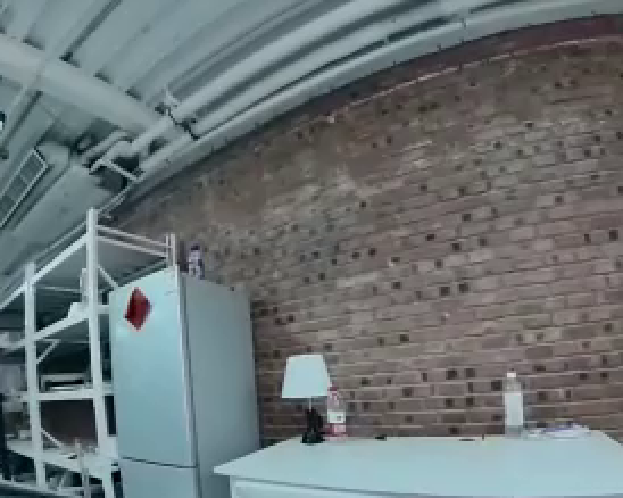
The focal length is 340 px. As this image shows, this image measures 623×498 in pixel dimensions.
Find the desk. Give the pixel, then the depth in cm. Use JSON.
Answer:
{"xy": [458, 467], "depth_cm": 81.5}

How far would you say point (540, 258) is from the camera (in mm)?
1375

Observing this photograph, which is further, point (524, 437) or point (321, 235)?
point (321, 235)

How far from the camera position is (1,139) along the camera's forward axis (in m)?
2.02

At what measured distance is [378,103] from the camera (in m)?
1.90

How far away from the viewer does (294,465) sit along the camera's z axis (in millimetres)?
966

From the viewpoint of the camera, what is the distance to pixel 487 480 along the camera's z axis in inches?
27.16

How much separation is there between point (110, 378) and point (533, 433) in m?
2.41

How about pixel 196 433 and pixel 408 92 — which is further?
pixel 408 92

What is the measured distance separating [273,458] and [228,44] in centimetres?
224.7

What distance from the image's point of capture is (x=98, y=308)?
1541 millimetres

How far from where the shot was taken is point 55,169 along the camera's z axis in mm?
2209

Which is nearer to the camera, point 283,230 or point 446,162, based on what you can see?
point 446,162

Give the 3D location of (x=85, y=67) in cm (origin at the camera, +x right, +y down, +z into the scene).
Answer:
(-129.3, -122.4, 185.1)

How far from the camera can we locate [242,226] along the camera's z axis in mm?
2088

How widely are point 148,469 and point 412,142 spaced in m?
1.99

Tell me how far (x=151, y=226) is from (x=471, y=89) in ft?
7.29

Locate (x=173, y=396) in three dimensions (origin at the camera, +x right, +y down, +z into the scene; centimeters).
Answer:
(-55.6, 58.8, 122.7)
